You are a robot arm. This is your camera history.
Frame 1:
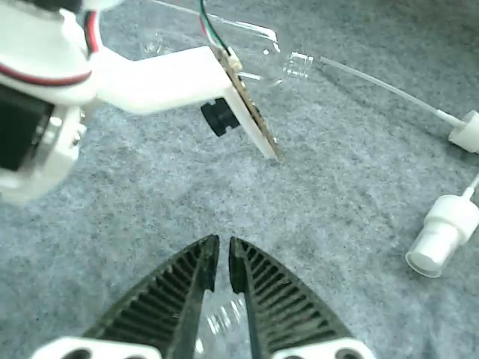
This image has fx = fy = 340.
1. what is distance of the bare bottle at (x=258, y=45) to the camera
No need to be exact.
It's roughly 219 millimetres from the lens.
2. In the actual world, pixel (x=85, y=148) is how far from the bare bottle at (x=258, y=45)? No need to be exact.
About 124 millimetres.
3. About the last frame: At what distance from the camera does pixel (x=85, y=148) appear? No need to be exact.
It's about 195 millimetres away.
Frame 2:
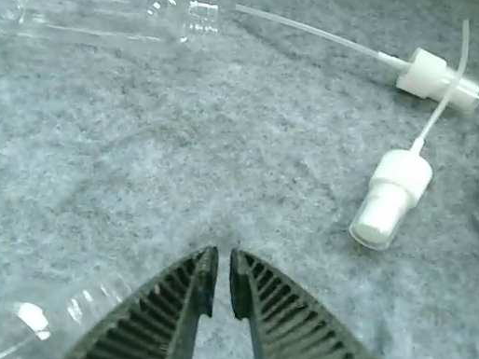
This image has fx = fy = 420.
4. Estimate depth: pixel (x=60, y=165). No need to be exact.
The camera is 191 millimetres from pixel (x=60, y=165).
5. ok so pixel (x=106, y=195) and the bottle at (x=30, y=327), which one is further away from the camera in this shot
Pixel (x=106, y=195), I'd say.
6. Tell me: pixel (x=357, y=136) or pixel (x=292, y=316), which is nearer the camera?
Pixel (x=292, y=316), it seems.
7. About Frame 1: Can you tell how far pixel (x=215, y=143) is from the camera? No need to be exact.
207 millimetres, roughly.
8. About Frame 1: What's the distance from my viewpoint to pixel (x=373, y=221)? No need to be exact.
Looks like 190 millimetres.
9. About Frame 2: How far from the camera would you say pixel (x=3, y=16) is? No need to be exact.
Pixel (x=3, y=16) sits about 240 millimetres away.
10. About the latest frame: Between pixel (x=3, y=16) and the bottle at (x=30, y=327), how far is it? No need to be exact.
I get 178 millimetres.
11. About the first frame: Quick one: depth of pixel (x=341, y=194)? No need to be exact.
Close to 197 millimetres.
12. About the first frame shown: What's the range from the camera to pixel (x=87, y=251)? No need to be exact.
Approximately 164 millimetres.
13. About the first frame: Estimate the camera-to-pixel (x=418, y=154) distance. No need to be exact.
I'd say 220 millimetres.
